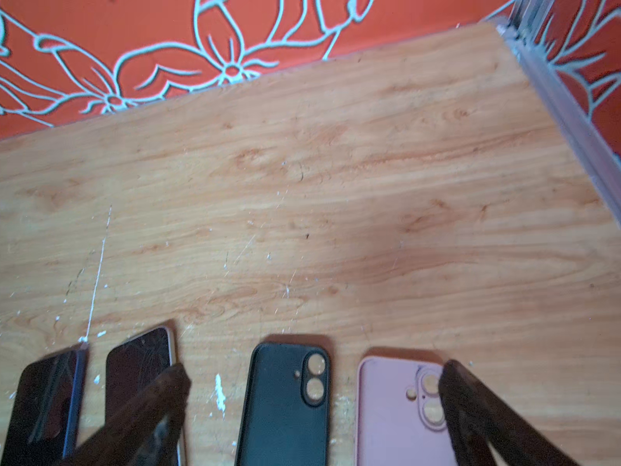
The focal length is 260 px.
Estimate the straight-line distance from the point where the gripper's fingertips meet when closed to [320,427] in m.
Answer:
0.151

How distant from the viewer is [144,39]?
1.323 feet

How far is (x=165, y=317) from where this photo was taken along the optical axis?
28.5 centimetres

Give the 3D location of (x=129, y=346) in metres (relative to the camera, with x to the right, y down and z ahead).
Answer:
(-0.183, 0.106, 0.269)

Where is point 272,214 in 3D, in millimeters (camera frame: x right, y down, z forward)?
(-44, -21, 309)

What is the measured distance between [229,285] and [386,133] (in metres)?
0.250

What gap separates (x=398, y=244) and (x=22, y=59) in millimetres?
634

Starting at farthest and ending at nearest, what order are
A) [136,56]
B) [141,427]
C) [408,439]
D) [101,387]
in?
[136,56] → [101,387] → [408,439] → [141,427]

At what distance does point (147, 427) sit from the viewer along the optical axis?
76 millimetres

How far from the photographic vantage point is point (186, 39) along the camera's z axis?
405mm

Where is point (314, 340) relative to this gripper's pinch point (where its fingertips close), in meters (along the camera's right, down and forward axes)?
(0.001, 0.044, 0.146)

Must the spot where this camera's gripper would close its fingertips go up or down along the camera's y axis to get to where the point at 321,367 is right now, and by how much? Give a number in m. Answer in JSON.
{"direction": "down", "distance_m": 0.062}

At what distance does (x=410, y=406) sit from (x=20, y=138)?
2.451ft

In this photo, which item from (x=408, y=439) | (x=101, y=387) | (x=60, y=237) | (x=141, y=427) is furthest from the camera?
(x=60, y=237)

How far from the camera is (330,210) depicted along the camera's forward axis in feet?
0.965

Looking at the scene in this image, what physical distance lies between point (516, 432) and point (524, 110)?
0.349 meters

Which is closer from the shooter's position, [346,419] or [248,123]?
[346,419]

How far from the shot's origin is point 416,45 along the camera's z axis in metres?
0.374

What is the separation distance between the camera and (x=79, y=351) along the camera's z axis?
283 mm

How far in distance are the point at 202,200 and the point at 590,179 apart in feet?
1.451

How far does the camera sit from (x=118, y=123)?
451 millimetres

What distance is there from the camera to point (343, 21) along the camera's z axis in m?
0.391

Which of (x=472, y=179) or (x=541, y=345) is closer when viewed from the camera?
(x=541, y=345)

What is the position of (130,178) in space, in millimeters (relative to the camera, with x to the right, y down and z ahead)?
(-263, -74, 387)

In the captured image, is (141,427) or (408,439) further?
(408,439)

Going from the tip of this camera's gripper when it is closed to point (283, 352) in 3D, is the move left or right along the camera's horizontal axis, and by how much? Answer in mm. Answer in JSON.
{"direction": "left", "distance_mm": 28}

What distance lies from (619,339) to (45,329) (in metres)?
0.557
